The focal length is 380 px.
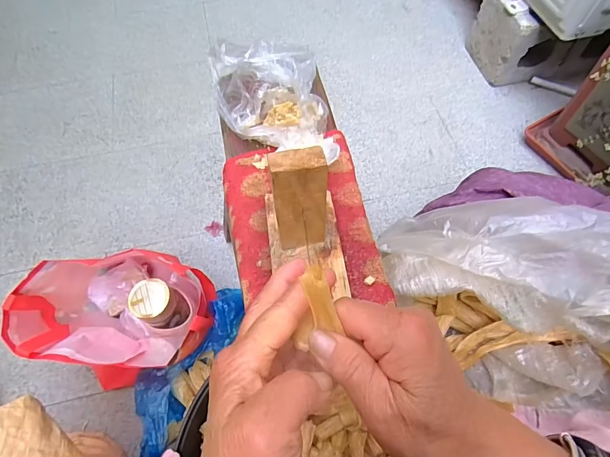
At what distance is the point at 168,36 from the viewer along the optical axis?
123.4cm

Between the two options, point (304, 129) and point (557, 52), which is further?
point (557, 52)

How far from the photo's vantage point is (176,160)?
989 mm

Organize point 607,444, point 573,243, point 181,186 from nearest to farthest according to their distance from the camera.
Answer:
point 607,444, point 573,243, point 181,186

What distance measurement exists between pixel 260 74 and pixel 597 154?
0.807 meters

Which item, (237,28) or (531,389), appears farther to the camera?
(237,28)

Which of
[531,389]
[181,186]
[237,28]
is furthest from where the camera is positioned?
[237,28]

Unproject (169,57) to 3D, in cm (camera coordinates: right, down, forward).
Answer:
(-42.4, -53.7, 117.8)

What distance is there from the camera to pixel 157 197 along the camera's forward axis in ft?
3.095

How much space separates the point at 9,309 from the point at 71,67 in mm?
917

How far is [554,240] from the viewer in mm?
431

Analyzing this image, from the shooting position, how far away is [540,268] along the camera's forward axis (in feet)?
1.370

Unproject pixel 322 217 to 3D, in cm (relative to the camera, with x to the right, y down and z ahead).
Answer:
(1.6, -1.0, 33.9)

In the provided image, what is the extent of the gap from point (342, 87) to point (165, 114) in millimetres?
517

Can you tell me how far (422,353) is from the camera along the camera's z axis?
18.6cm

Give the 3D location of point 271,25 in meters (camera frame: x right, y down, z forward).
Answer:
(-0.110, -0.667, 1.234)

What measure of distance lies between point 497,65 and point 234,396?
1135 mm

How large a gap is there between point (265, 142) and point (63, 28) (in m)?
1.308

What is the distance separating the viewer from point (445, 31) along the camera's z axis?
1186 mm

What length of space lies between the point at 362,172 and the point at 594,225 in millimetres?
592

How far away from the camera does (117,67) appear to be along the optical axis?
1179 millimetres

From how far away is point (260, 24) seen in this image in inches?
48.66
